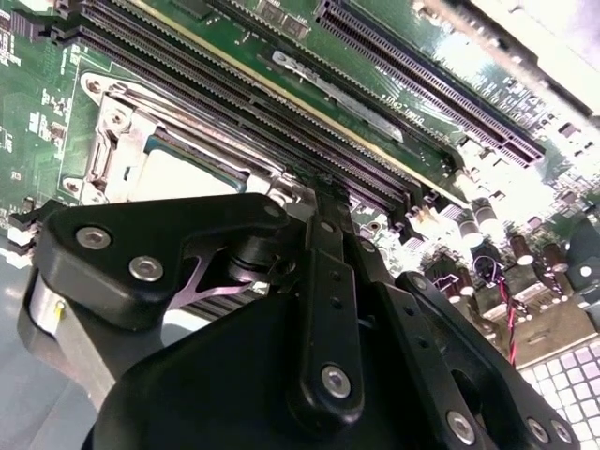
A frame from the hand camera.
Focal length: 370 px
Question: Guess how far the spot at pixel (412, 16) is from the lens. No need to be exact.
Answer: 4 in

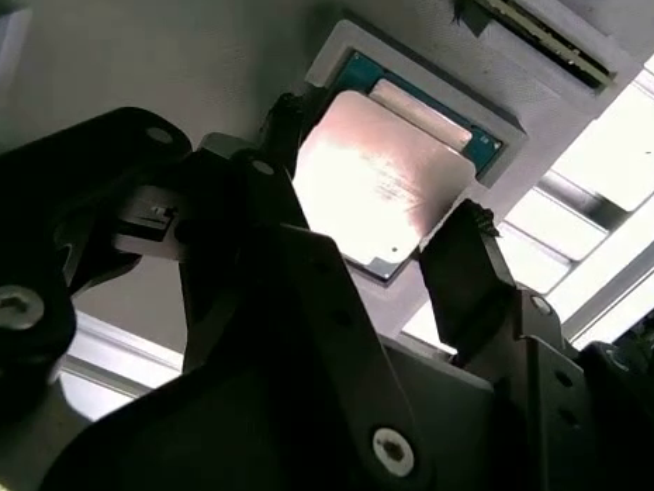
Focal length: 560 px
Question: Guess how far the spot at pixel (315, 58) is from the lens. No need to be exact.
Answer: 5 in

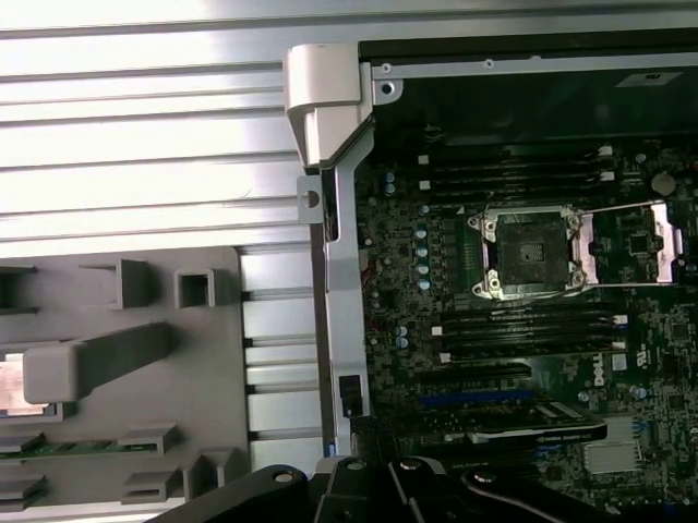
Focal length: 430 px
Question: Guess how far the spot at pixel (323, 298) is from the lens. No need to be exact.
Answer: 14 in

